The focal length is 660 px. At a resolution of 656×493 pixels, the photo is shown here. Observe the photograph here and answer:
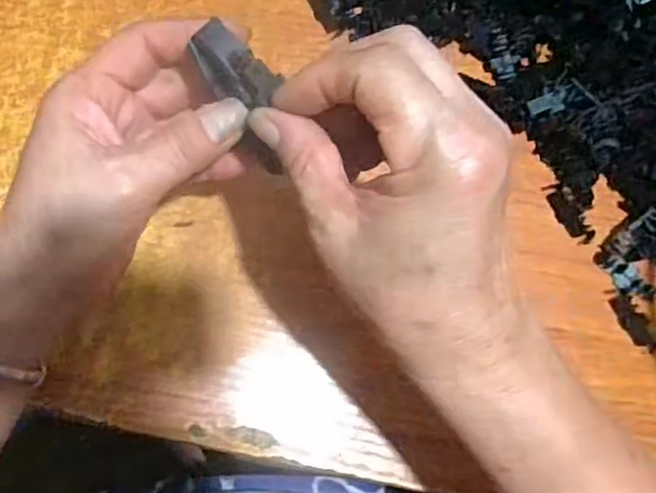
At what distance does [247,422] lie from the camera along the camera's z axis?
342 mm

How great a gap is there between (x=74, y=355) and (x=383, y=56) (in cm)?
21.5

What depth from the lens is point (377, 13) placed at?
0.386m

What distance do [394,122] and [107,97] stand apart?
123 millimetres

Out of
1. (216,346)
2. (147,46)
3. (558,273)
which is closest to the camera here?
(147,46)

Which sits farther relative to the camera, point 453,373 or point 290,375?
point 290,375

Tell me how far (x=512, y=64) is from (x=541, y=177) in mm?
66

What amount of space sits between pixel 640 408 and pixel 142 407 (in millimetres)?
254

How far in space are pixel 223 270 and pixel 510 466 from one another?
0.166 m

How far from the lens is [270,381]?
34.7 centimetres

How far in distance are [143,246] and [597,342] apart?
0.798 feet

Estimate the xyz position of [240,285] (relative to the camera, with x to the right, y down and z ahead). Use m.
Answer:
(-0.048, 0.020, 0.351)

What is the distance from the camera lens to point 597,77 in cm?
37.6

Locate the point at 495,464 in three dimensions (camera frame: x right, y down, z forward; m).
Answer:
(0.056, 0.076, 0.255)

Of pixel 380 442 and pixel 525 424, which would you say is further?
pixel 380 442

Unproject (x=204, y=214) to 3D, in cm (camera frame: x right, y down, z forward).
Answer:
(-6.8, -1.8, 35.5)

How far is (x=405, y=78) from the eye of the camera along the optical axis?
22.3cm

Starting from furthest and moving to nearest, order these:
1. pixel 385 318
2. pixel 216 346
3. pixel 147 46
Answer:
pixel 216 346 → pixel 147 46 → pixel 385 318

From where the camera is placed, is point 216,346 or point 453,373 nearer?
point 453,373

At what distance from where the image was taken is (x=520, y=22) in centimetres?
38.4

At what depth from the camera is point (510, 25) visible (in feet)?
1.265

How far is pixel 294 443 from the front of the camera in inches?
13.48

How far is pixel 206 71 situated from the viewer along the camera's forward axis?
26.6 centimetres
